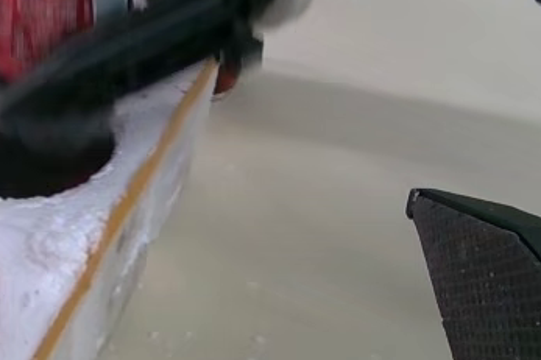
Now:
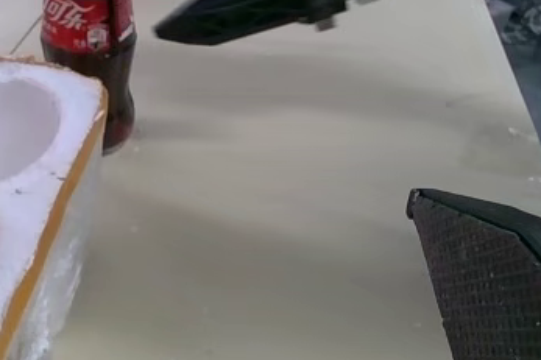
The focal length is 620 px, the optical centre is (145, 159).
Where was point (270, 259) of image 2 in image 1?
[355, 216]
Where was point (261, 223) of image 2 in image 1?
[350, 183]
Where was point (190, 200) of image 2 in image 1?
[285, 153]
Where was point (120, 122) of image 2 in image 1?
[228, 73]
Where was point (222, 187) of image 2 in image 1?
[316, 146]
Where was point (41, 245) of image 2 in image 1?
[161, 143]
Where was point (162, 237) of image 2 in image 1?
[255, 181]
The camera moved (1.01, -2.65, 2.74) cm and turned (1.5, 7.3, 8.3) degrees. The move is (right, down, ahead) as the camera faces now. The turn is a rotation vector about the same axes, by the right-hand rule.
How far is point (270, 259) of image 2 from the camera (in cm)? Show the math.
In image 1: (355, 216)
Lens distortion: small
With the camera's turn undone = (355, 216) rotated by (-1.5, -7.3, -8.3) degrees = (278, 206)
Parallax in y = 206 − 259 = -53 px
Pixels from centre = 206 − 159 = 47 px
Depth = (focal length × move down − pixels from centre × move ahead) ÷ parallax = (620 × (-2.65) − 47 × 2.74) ÷ (-53) = (-1643 − 128.78) ÷ (-53) = -1771.78 ÷ (-53) = 33.4 cm
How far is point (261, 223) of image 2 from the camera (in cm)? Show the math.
In image 1: (350, 183)
Lens distortion: small
With the camera's turn undone = (350, 183) rotated by (-1.5, -7.3, -8.3) degrees = (268, 175)
Parallax in y = 175 − 223 = -48 px
Pixels from centre = 175 − 159 = 16 px
Depth = (focal length × move down − pixels from centre × move ahead) ÷ parallax = (620 × (-2.65) − 16 × 2.74) ÷ (-48) = (-1643 − 43.84) ÷ (-48) = -1686.84 ÷ (-48) = 35.1 cm
